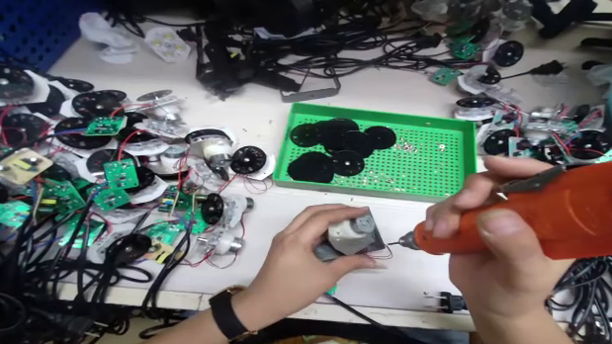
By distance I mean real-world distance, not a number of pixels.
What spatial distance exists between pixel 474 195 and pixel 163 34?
507 millimetres

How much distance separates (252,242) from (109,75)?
40.1 cm

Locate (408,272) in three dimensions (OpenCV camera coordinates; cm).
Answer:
(11.9, 15.3, 35.2)

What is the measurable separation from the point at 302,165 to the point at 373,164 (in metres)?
0.092

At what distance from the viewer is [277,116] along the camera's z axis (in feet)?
1.498

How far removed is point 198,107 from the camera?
47.6 centimetres

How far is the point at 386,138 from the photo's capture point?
0.424 meters

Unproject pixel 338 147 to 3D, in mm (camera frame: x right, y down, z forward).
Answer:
(43, -40, 410)

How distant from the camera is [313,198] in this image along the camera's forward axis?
0.394m

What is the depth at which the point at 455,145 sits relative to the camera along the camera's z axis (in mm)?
426

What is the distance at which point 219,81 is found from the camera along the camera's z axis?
1.499 feet

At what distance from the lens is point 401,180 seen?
400 millimetres

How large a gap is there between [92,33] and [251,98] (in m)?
0.251

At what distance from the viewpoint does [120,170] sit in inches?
13.83

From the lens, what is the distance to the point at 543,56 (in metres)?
0.522

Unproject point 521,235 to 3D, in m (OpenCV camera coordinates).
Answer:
(0.095, 0.037, 0.133)
